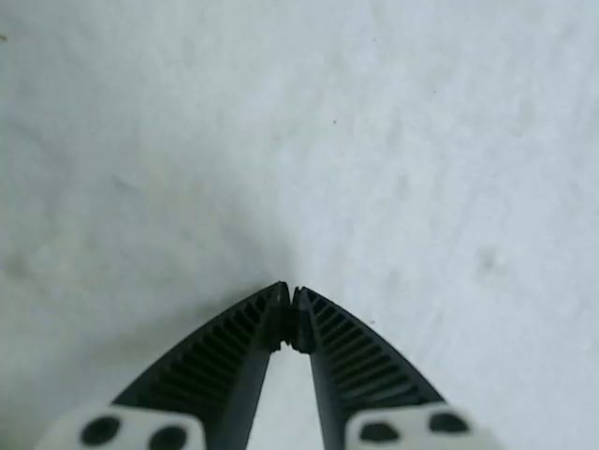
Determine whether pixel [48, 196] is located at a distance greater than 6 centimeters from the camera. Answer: yes
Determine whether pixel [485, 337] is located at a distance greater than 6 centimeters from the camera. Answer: yes
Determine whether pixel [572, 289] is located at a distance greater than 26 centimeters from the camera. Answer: no
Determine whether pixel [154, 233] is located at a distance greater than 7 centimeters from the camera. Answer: yes
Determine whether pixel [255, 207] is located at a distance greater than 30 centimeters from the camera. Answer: no
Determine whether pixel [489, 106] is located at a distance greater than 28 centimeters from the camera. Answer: no
